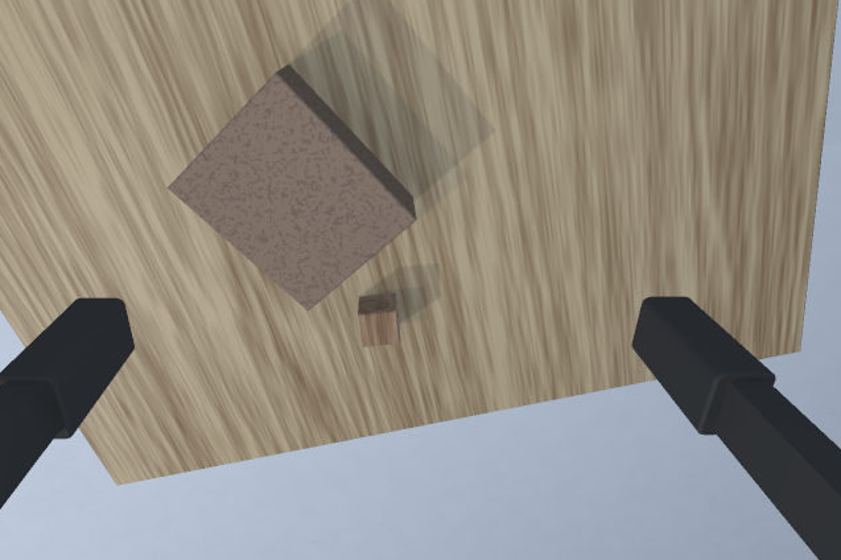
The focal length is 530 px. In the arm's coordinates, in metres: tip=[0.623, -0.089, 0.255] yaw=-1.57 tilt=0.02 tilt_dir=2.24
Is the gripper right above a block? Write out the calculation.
Block: pixel (379, 320)
Where the gripper would land: (382, 131)
Gap right in the picture ≈ -0.001 m
Gap up in the picture ≈ -0.107 m
Picture right, in the arm's axes = (cos(yaw), sin(yaw)) = (cos(-1.57), sin(-1.57)) = (0.001, -1.000)
Picture up, in the arm's axes = (-sin(yaw), cos(yaw)) = (1.000, 0.001)
Move = gap right × picture right + gap up × picture up = -0.001 × (0.001, -1.000) + (-0.107) × (1.000, 0.001) = (-0.107, 0.001) m
Target = tip + move = (0.623, -0.089) + (-0.107, 0.001) = (0.516, -0.088) m
Length of the move = √((-0.107)² + 0.001²) = 0.107 m
Lined up (within 0.02 m)? 0.107 ≥ 0.02, so no
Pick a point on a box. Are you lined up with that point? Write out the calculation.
Box: pixel (296, 190)
Where the gripper would land: (382, 131)
Gap right in the picture ≈ -0.043 m
Gap up in the picture ≈ -0.021 m
Picture right, in the arm's axes = (cos(yaw), sin(yaw)) = (cos(-1.57), sin(-1.57)) = (0.001, -1.000)
Picture up, in the arm's axes = (-sin(yaw), cos(yaw)) = (1.000, 0.001)
Move = gap right × picture right + gap up × picture up = -0.043 × (0.001, -1.000) + (-0.021) × (1.000, 0.001) = (-0.021, 0.043) m
Target = tip + move = (0.623, -0.089) + (-0.021, 0.043) = (0.602, -0.046) m
Length of the move = √((-0.021)² + 0.043²) = 0.048 m
Lined up (within 0.02 m)? 0.048 ≥ 0.02, so no
